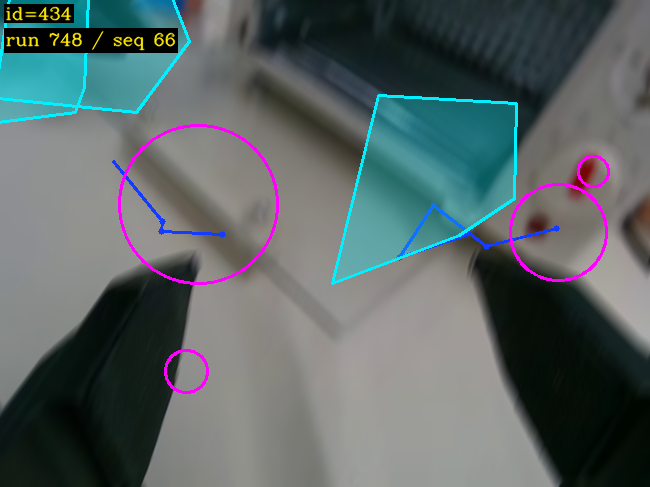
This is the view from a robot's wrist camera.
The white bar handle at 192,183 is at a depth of 22.4 centimeters.
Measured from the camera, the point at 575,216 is 22.0 centimeters away.
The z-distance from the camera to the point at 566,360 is 6.7 centimeters.
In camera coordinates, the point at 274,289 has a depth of 22.0 centimeters.
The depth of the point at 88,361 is 6.0 centimeters.
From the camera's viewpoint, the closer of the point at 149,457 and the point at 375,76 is the point at 149,457.
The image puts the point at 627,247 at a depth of 34.0 centimeters.
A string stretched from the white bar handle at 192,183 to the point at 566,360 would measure 20.0 centimeters.
